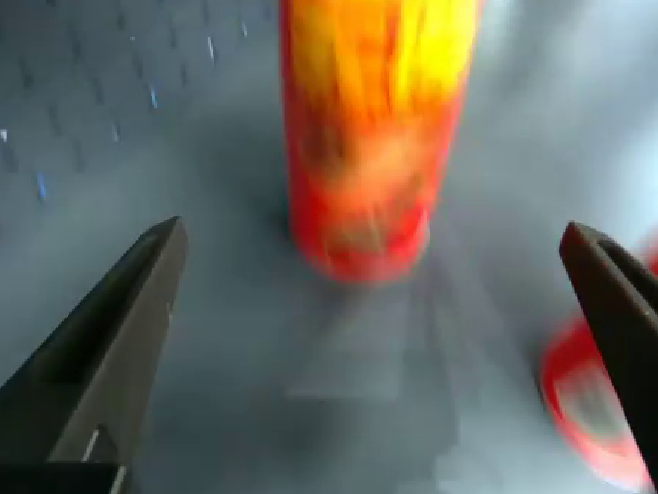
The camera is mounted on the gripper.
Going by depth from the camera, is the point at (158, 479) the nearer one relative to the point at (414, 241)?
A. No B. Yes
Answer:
B.
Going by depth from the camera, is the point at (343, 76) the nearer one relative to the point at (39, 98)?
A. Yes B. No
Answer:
A.
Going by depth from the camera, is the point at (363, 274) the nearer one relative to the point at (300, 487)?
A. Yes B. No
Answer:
B.
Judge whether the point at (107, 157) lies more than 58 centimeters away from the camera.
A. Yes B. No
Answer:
B.
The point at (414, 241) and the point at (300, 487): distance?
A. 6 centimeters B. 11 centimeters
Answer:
B.
